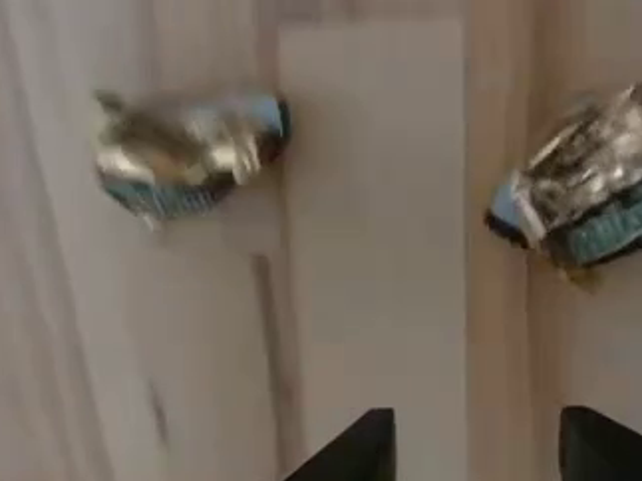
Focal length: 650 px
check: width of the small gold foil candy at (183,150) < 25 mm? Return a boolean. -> False
